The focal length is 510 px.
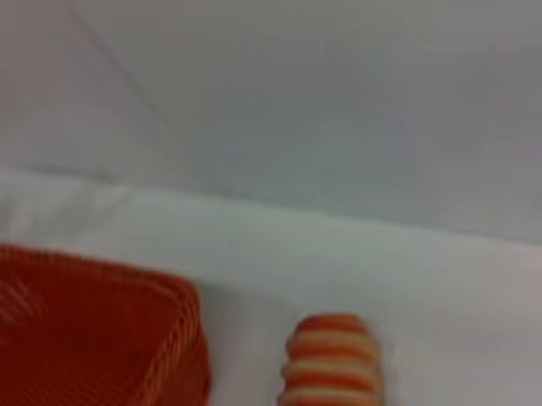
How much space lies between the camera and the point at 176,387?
0.309 m

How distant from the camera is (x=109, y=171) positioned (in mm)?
582

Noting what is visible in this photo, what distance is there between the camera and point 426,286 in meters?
0.375

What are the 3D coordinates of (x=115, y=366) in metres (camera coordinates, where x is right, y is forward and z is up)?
(-0.131, 0.421, -0.132)

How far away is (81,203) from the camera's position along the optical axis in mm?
618

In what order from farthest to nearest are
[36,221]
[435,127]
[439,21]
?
1. [36,221]
2. [435,127]
3. [439,21]

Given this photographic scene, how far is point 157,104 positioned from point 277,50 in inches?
5.76

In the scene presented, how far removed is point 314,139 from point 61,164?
354 millimetres

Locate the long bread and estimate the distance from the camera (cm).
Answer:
(331,359), 32.0 cm

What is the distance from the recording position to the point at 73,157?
588 mm

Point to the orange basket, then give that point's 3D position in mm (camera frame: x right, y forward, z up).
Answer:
(102, 331), at (-146, 433, -107)

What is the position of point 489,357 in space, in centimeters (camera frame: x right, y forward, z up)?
(13.4, 32.7, -9.7)

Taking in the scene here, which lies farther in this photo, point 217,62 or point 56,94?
point 56,94

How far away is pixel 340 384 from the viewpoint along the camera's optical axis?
1.012ft

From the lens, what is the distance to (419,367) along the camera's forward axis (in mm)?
336

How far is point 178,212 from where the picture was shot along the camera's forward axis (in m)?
0.538

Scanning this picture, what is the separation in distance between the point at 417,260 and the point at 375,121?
0.111m

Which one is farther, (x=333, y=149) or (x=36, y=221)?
(x=36, y=221)

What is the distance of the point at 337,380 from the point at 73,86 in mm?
353
